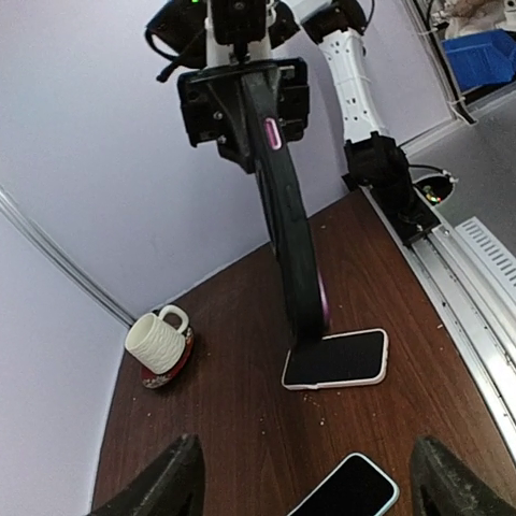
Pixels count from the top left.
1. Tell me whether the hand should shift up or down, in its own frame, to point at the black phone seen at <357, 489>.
down
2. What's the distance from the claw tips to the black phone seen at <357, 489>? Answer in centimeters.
29.9
